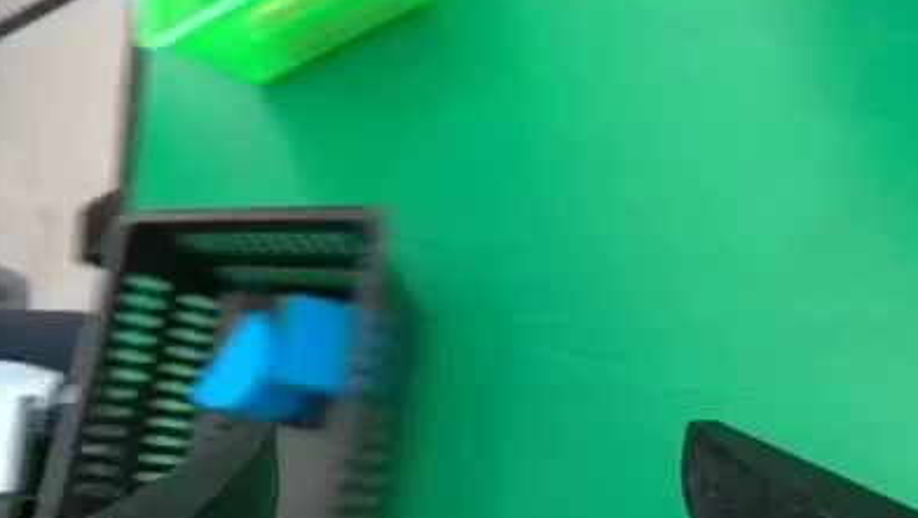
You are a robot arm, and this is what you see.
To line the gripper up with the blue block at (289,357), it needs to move 4.9 centimetres left.
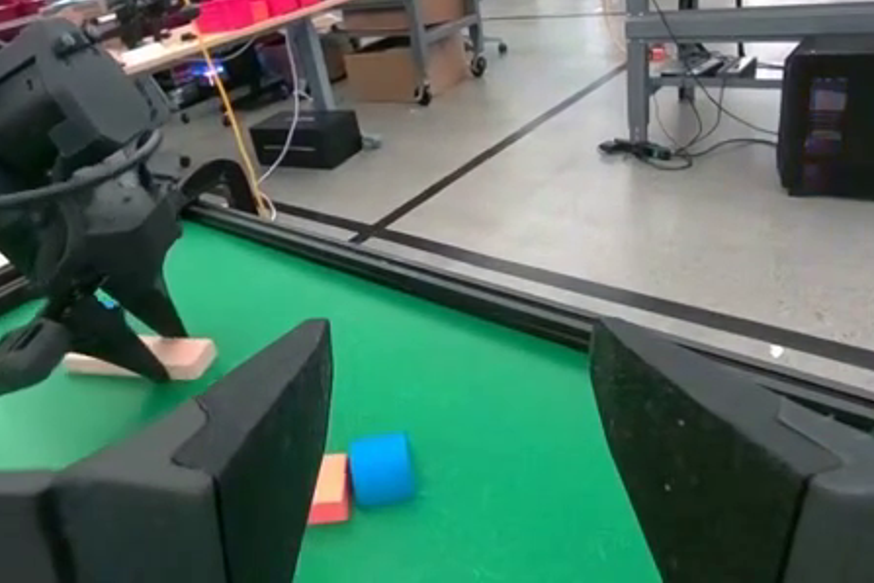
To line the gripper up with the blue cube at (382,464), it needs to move 1.9 centimetres left.
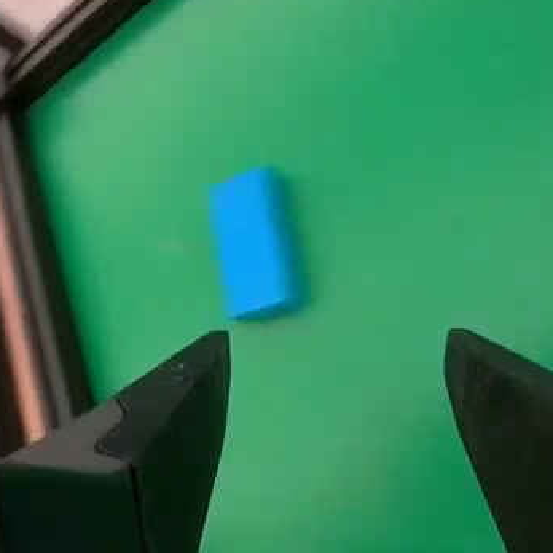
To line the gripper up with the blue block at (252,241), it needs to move 2.6 centimetres left.
